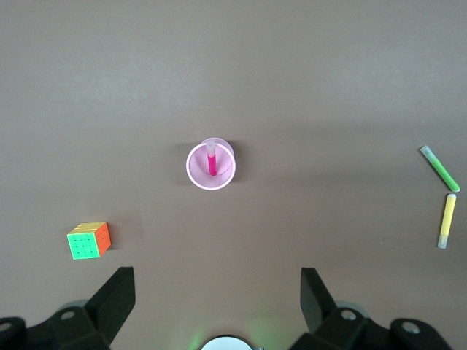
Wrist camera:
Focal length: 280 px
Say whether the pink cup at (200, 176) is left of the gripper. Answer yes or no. Yes
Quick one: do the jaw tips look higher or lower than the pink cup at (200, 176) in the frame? Lower
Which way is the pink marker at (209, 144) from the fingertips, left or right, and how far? 3.5 centimetres left
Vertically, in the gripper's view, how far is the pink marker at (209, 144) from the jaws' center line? 9.2 centimetres up
